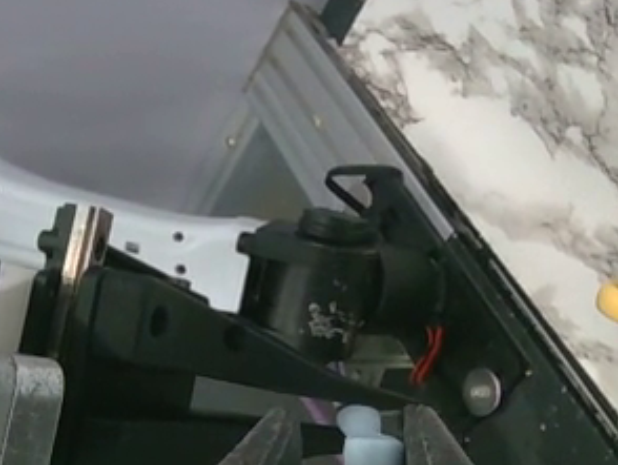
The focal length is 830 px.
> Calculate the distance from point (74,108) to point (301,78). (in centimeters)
approximately 18.7 cm
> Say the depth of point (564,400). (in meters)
approximately 0.468 m
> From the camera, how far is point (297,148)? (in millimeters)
approximately 697 mm
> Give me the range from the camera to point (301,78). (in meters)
approximately 0.700 m
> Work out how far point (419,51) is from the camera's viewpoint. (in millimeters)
approximately 595 mm
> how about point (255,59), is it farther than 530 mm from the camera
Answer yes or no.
yes
